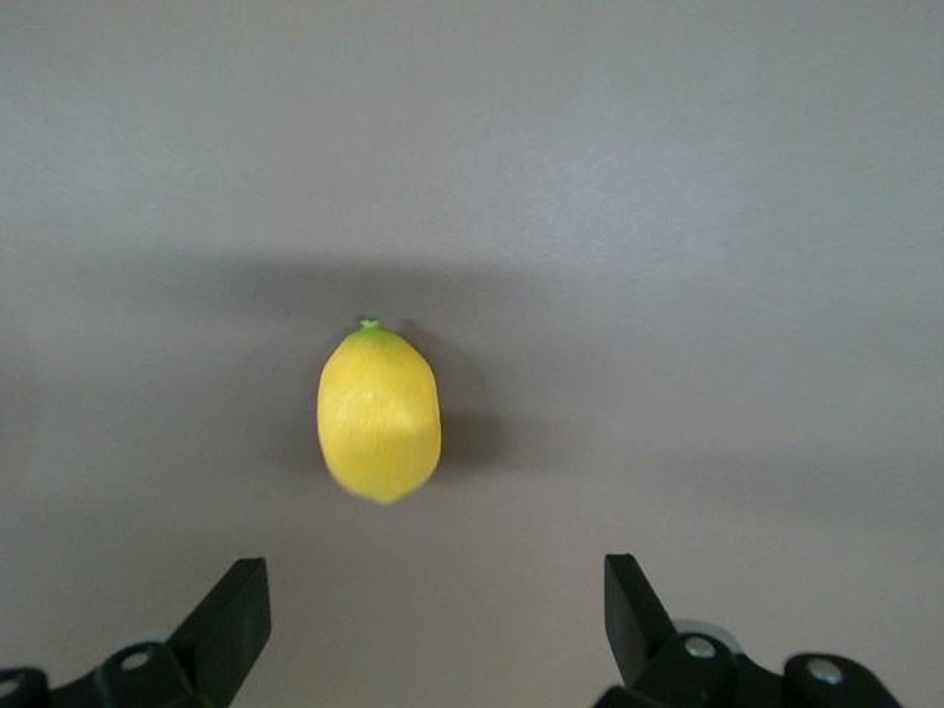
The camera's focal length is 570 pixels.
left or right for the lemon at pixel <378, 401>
Left, no doubt.

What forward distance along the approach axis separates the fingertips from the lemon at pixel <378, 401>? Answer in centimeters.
10.9 cm along the approach axis.

